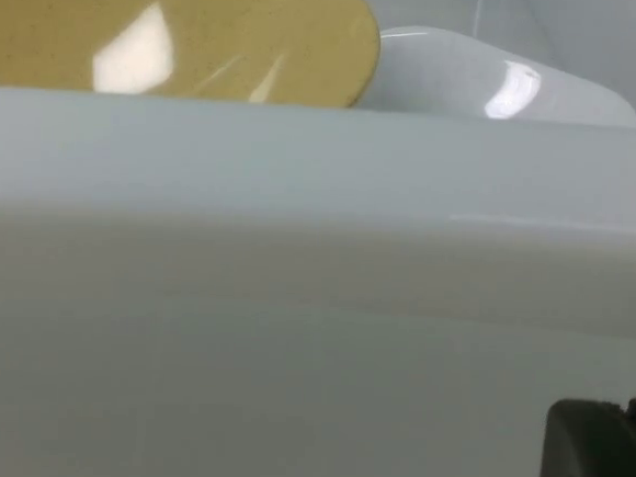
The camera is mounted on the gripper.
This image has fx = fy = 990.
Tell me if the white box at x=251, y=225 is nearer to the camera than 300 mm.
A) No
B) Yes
B)
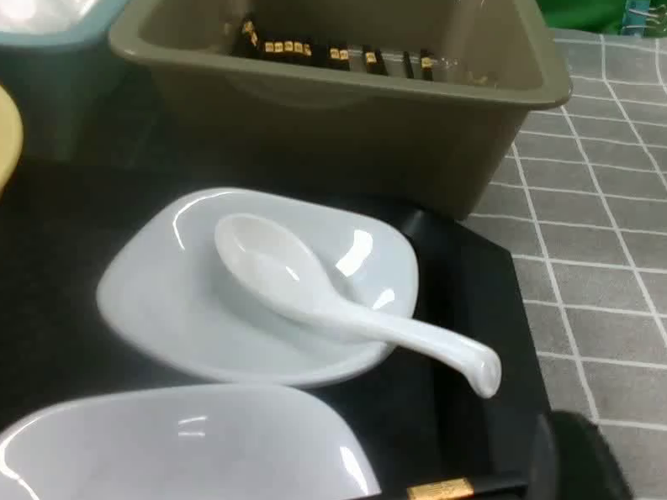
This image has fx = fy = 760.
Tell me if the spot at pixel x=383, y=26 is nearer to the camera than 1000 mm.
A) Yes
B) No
A)
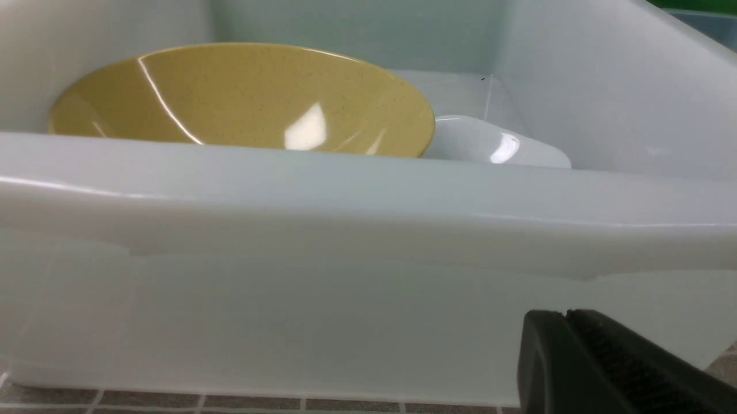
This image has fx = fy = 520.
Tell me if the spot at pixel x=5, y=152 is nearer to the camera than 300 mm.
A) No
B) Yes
B)
